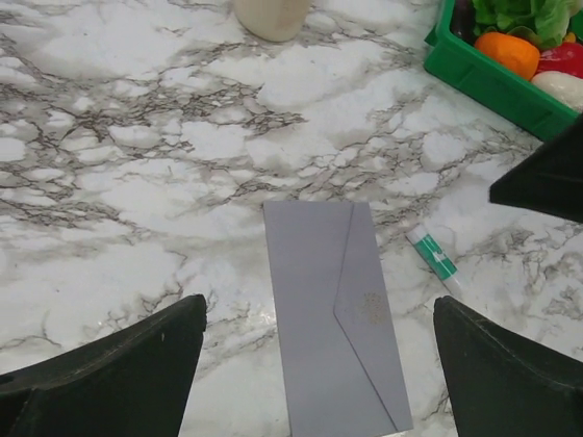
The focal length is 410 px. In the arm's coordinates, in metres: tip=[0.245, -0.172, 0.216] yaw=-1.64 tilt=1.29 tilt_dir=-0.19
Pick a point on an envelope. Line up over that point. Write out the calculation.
Envelope: pixel (346, 390)
Going straight down, the gripper lands at: (233, 368)
Offset right in the image ~ 0.096 m
Offset up in the image ~ -0.015 m
Image right, in the arm's axes = (cos(yaw), sin(yaw)) = (cos(-1.64), sin(-1.64)) = (-0.069, -0.998)
Image up, in the arm's axes = (-sin(yaw), cos(yaw)) = (0.998, -0.069)
Move = offset right * image right + offset up * image up = 0.096 * (-0.069, -0.998) + (-0.015) * (0.998, -0.069) = (-0.022, -0.095) m
Target = tip + move = (0.245, -0.172) + (-0.022, -0.095) = (0.223, -0.267) m
Length of the move = sqrt((-0.022)**2 + (-0.095)**2) = 0.098 m
Lined up before the move (within 0.02 m)? 0.098 >= 0.02, so no
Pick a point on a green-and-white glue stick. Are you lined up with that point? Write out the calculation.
Green-and-white glue stick: pixel (420, 238)
Going straight down, the gripper lands at: (233, 368)
Offset right in the image ~ 0.181 m
Offset up in the image ~ 0.140 m
Image right, in the arm's axes = (cos(yaw), sin(yaw)) = (cos(-1.64), sin(-1.64)) = (-0.069, -0.998)
Image up, in the arm's axes = (-sin(yaw), cos(yaw)) = (0.998, -0.069)
Move = offset right * image right + offset up * image up = 0.181 * (-0.069, -0.998) + 0.140 * (0.998, -0.069) = (0.127, -0.190) m
Target = tip + move = (0.245, -0.172) + (0.127, -0.190) = (0.372, -0.362) m
Length of the move = sqrt(0.127**2 + (-0.190)**2) = 0.229 m
Lined up (within 0.02 m)? 0.229 >= 0.02, so no
